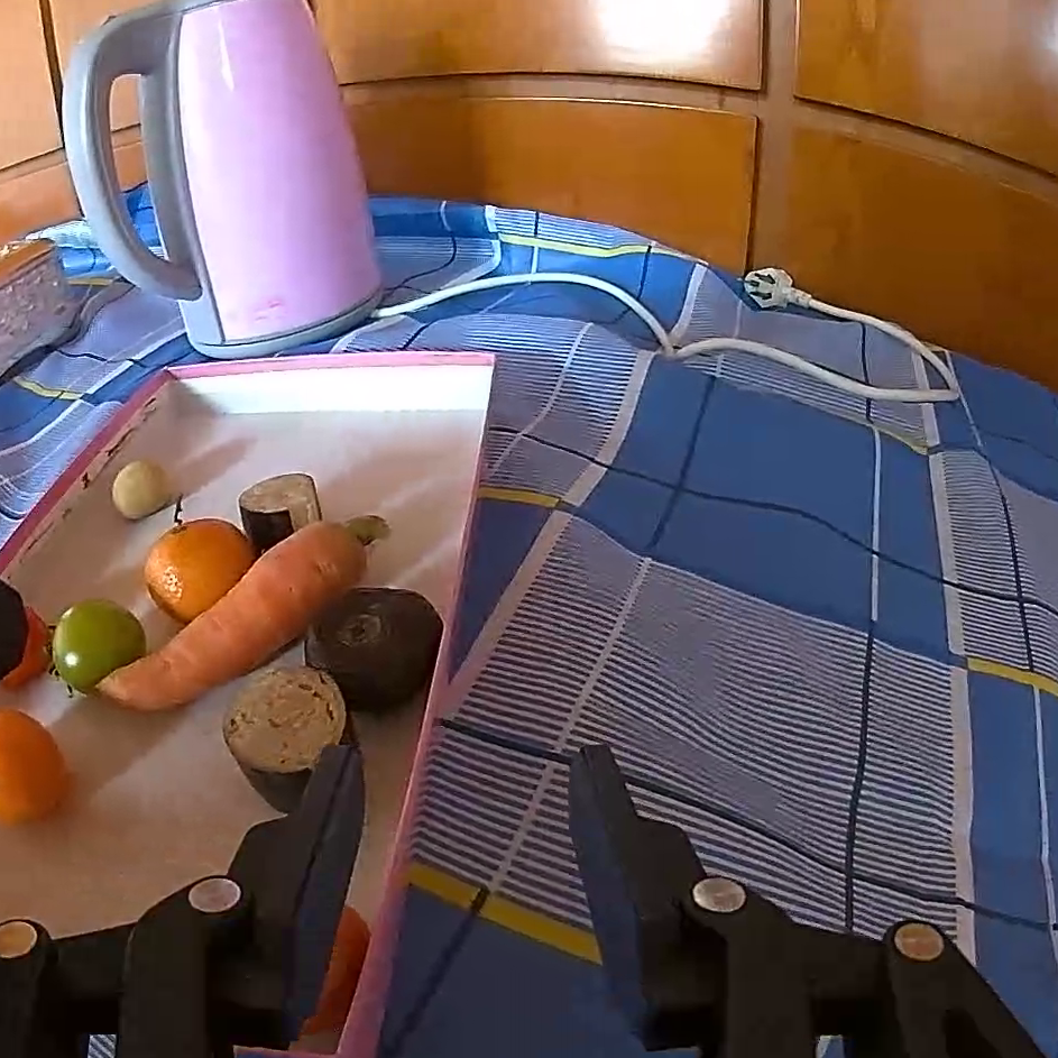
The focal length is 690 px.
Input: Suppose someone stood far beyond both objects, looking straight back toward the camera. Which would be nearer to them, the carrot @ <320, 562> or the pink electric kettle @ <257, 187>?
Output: the pink electric kettle
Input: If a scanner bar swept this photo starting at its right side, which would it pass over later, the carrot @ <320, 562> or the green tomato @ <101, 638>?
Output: the green tomato
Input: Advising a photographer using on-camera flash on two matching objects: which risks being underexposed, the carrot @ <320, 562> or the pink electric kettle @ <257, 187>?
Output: the pink electric kettle
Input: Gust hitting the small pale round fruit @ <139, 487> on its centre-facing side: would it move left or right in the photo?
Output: left
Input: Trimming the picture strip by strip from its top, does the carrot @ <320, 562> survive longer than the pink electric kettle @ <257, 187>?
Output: yes
